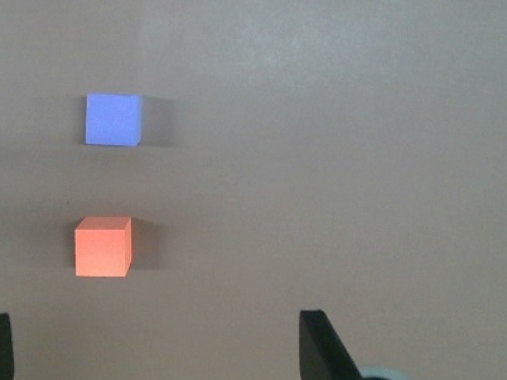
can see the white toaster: No
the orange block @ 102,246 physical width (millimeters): 70
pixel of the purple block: 114,119
